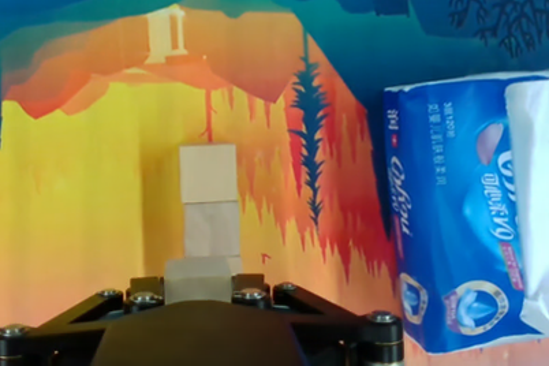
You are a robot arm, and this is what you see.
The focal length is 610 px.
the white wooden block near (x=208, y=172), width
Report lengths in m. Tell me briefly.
Around 0.029 metres, I'd say.
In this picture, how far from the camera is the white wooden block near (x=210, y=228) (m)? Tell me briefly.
The white wooden block near (x=210, y=228) sits about 0.319 metres away.
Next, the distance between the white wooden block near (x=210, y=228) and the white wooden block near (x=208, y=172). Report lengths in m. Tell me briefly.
About 0.029 metres apart.
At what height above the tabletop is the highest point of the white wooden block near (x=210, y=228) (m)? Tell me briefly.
It reaches 0.028 metres.
